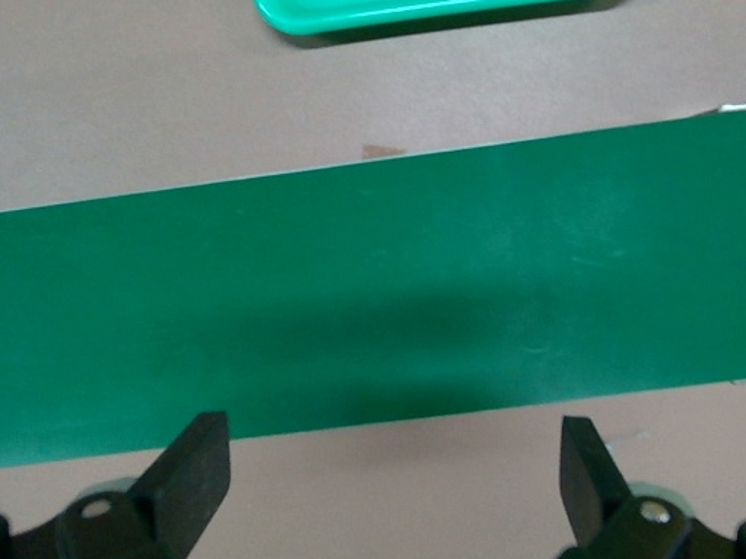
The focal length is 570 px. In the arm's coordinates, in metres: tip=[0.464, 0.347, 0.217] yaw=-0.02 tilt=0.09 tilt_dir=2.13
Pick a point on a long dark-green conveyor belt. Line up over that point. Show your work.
Long dark-green conveyor belt: pixel (723, 247)
Spot straight below the gripper: (429, 320)
Gap right in the picture ~ 0.162 m
Gap up in the picture ~ 0.040 m
Picture right, in the arm's axes = (cos(yaw), sin(yaw)) = (cos(-0.02), sin(-0.02)) = (1.000, -0.020)
Picture up, in the arm's axes = (-sin(yaw), cos(yaw)) = (0.020, 1.000)
Move = gap right * picture right + gap up * picture up = 0.162 * (1.000, -0.020) + 0.040 * (0.020, 1.000) = (0.163, 0.037) m
Target = tip + move = (0.464, 0.347) + (0.163, 0.037) = (0.627, 0.384) m
Distance to move = sqrt(0.163**2 + 0.037**2) = 0.167 m
Lined up before the move (within 0.02 m)? 0.167 >= 0.02, so no
